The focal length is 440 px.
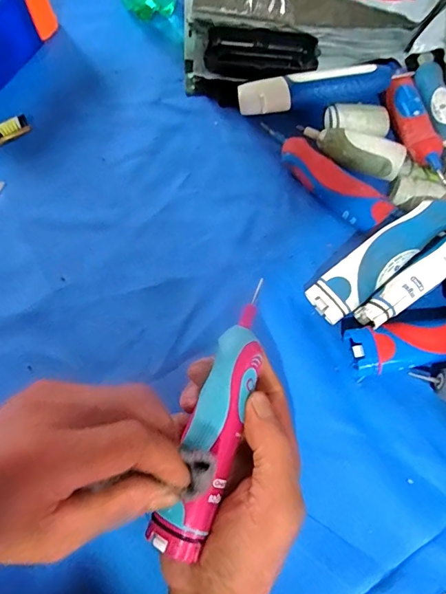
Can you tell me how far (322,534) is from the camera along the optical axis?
29.7 centimetres

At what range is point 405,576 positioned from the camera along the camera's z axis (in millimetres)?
288

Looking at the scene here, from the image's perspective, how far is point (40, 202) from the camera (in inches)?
15.27

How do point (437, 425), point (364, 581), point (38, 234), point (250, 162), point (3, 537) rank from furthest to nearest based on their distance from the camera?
1. point (250, 162)
2. point (38, 234)
3. point (437, 425)
4. point (364, 581)
5. point (3, 537)

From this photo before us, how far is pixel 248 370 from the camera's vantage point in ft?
0.832

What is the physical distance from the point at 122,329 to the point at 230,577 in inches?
7.40

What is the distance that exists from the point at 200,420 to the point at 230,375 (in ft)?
0.101

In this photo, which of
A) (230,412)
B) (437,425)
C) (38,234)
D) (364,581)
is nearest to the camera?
(230,412)

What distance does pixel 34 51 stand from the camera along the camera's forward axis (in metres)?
0.443

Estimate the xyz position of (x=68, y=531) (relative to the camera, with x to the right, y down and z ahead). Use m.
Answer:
(-0.074, 0.113, 0.210)

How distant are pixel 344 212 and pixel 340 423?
176 mm

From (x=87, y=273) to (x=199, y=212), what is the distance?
0.359ft

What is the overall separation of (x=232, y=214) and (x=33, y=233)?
0.564 feet

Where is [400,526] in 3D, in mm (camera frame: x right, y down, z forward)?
(122, 158, 301)

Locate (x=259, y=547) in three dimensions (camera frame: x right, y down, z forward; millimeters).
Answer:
(18, 125, 219)

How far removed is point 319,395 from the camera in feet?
1.083

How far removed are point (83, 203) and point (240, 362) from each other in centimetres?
22.6

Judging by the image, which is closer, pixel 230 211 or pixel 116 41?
pixel 230 211

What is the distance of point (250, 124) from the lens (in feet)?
1.387

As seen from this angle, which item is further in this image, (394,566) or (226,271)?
(226,271)

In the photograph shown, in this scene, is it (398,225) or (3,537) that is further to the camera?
(398,225)

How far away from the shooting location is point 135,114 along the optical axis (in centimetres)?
42.1

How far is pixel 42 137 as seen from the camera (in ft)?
1.346
